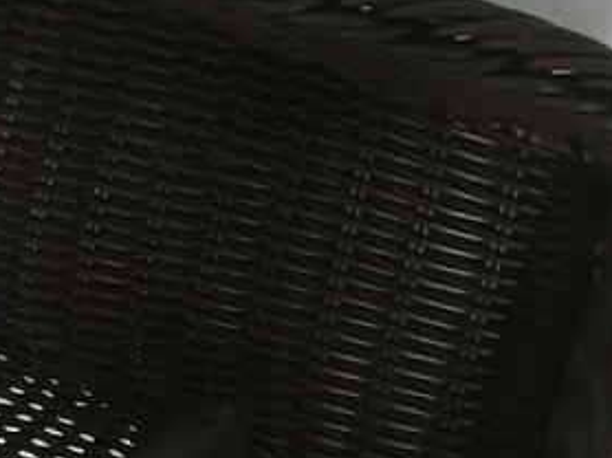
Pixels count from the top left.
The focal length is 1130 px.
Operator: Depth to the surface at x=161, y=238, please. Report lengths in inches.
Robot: 13.8 in
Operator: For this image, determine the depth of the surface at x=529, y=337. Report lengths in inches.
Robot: 12.3 in
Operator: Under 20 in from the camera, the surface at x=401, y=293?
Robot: yes
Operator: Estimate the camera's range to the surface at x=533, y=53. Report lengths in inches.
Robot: 8.1 in
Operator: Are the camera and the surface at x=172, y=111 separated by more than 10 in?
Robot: yes
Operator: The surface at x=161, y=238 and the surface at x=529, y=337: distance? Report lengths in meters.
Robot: 0.115 m
